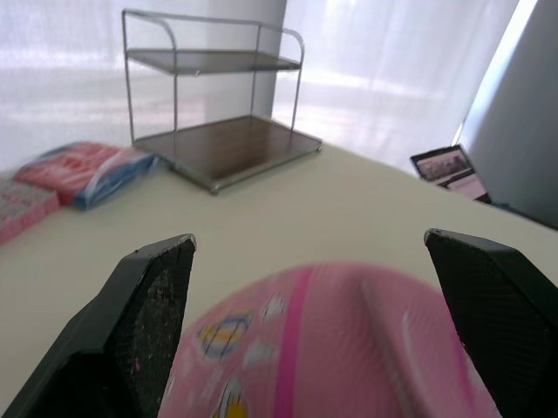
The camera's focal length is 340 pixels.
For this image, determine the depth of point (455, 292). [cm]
The camera is 9.0 cm from point (455, 292).
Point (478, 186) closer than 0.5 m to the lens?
No
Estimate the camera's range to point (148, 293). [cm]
The camera is 6.9 cm from point (148, 293).
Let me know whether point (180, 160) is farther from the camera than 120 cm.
No
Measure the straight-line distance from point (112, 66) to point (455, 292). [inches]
Looks like 27.5 in.
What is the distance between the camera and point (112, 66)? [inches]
Depth: 24.5 in.
